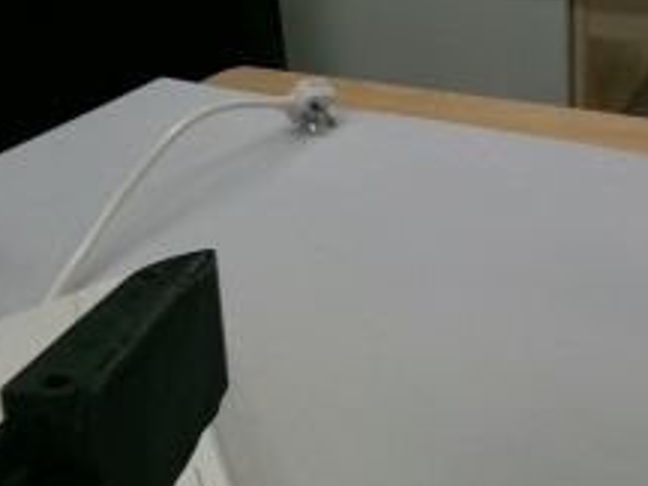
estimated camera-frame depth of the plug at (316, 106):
0.515 meters
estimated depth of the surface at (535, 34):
1.421 meters
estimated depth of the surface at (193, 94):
0.653 meters
